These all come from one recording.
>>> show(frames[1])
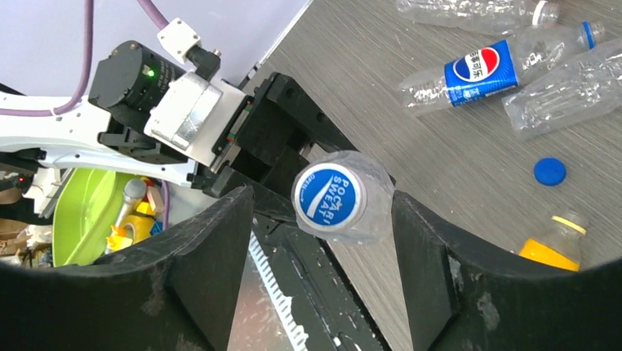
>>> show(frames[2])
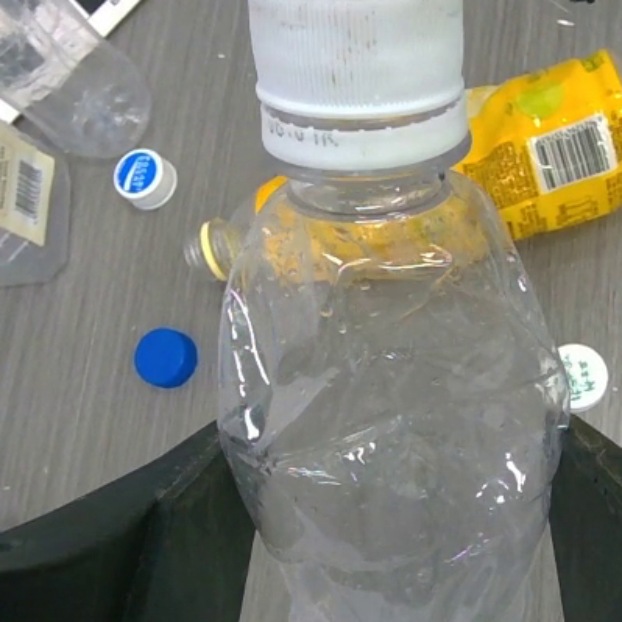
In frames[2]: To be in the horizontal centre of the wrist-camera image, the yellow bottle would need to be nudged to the left.
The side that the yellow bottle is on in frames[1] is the right.
